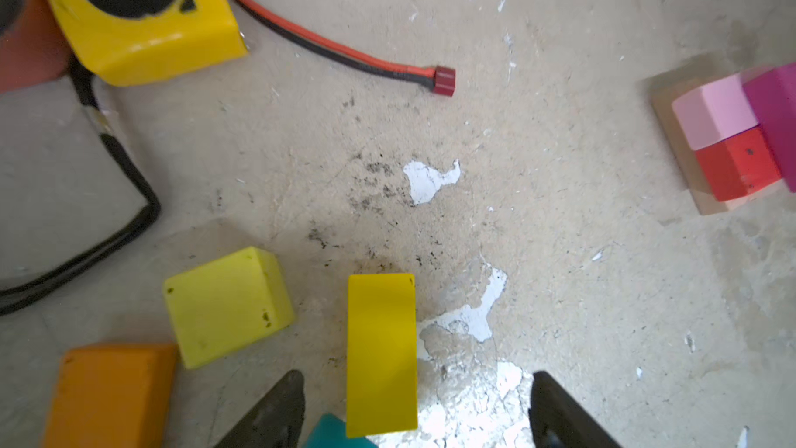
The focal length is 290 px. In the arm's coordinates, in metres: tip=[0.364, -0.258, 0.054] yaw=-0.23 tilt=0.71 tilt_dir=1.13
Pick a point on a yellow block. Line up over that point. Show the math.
Yellow block: at (382, 404)
Where the gripper would land: (404, 375)
Error right in the picture: about -0.008 m
Error up in the picture: about -0.009 m
Picture right, in the arm's axes = (cos(yaw), sin(yaw)) = (cos(-0.23), sin(-0.23)) = (0.974, -0.228)
Picture up, in the arm's axes = (-sin(yaw), cos(yaw)) = (0.228, 0.974)
Move = error right * picture right + error up * picture up = -0.008 * (0.974, -0.228) + (-0.009) * (0.228, 0.974) = (-0.010, -0.007) m
Goal = tip + move = (0.364, -0.258) + (-0.010, -0.007) = (0.354, -0.265) m
Distance to move = sqrt((-0.010)^2 + (-0.007)^2) = 0.012 m
Already lined up (within 0.02 m)? 0.012 < 0.02, so yes
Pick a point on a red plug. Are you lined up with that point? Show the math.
Red plug: at (443, 76)
Where the gripper would land: (404, 375)
Error right in the picture: about 0.021 m
Error up in the picture: about 0.131 m
Picture right, in the arm's axes = (cos(yaw), sin(yaw)) = (cos(-0.23), sin(-0.23)) = (0.974, -0.228)
Picture up, in the arm's axes = (-sin(yaw), cos(yaw)) = (0.228, 0.974)
Move = error right * picture right + error up * picture up = 0.021 * (0.974, -0.228) + 0.131 * (0.228, 0.974) = (0.050, 0.123) m
Goal = tip + move = (0.364, -0.258) + (0.050, 0.123) = (0.414, -0.135) m
Distance to move = sqrt(0.050^2 + 0.123^2) = 0.133 m
Lined up (within 0.02 m)? 0.133 >= 0.02, so no
